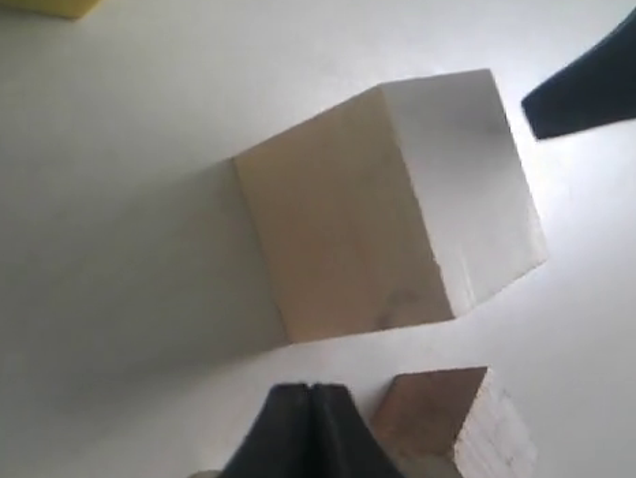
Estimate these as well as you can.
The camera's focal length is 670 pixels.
- Would the gripper still be short of the largest cube located at x=395, y=216 after advancing 7 inches in the direction it points?
[A] Yes
[B] No
- B
- how far left-right is the small cube located at x=449, y=428 relative to the hand
[A] left by 2.1 inches
[B] right by 2.1 inches
- B
- Is the small cube located at x=449, y=428 still farther away than 10 inches along the line the tool tip is pointing?
[A] Yes
[B] No
- B
- Does the hand's line of travel pass the largest cube located at x=395, y=216 at a distance of 0.6 inches or less?
[A] No
[B] Yes
- A
